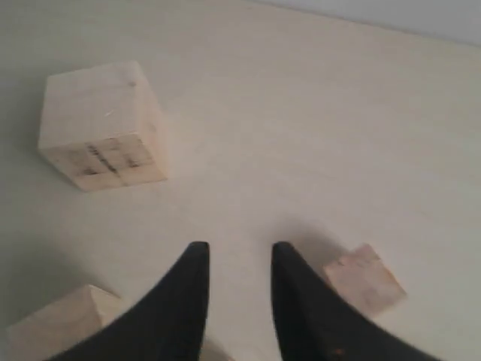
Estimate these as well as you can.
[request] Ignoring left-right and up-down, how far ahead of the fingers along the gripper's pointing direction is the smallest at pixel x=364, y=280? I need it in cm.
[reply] 10.3 cm
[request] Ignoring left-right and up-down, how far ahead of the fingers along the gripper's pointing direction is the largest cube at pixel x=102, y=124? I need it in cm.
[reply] 18.2 cm
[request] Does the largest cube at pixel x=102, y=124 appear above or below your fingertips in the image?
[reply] Above
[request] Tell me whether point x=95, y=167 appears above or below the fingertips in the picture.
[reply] Above
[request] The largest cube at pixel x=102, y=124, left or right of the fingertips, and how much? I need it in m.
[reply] 0.104 m left
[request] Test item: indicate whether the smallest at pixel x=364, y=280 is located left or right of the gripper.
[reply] Right
